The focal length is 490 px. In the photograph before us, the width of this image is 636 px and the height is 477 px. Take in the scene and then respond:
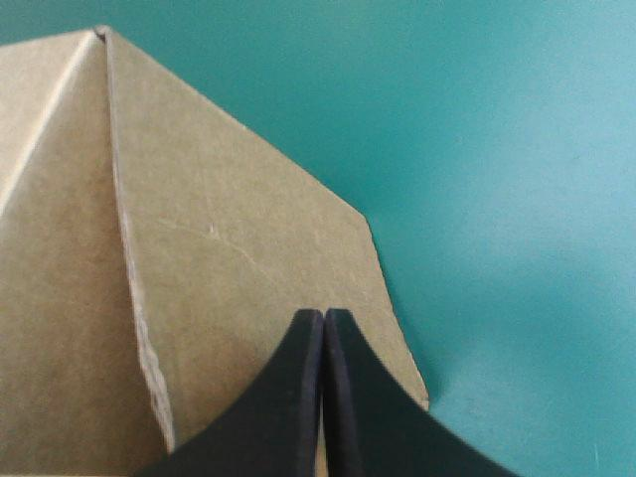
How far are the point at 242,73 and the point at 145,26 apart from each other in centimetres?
9.8

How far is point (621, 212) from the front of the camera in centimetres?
22.0

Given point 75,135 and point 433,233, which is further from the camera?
point 433,233

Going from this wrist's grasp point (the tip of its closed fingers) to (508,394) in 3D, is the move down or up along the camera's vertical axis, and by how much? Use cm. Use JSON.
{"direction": "down", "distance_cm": 5.2}

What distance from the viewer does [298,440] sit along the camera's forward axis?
0.067m

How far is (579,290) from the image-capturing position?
0.224m

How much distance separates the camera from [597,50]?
0.763 ft

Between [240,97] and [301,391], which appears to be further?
[240,97]

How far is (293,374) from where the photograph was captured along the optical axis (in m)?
0.087

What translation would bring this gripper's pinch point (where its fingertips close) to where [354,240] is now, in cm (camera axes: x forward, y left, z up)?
(11.7, -1.7, 2.0)

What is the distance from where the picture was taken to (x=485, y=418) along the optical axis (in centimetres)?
23.6

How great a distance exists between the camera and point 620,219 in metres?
0.220

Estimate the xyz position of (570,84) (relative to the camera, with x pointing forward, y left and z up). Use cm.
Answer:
(23.6, -12.1, 6.2)

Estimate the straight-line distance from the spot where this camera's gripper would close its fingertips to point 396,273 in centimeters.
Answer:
14.7

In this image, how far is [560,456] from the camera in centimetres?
22.1

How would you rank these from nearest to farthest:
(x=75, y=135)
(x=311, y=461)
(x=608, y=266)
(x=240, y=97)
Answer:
(x=311, y=461)
(x=75, y=135)
(x=608, y=266)
(x=240, y=97)

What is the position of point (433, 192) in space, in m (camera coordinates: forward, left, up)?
(0.261, -0.062, 0.012)

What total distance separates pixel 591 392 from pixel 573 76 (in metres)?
0.145

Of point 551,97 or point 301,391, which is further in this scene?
point 551,97

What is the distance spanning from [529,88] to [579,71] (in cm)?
2.3

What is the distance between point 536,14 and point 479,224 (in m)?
0.110

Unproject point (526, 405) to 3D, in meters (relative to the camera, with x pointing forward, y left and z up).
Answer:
(0.229, -0.097, -0.088)

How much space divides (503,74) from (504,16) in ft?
0.103

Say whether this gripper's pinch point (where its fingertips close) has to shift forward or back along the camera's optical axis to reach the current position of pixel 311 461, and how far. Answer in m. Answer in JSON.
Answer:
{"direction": "back", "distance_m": 0.060}

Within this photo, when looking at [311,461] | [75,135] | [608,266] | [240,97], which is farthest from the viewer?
[240,97]

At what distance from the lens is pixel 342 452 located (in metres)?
0.068
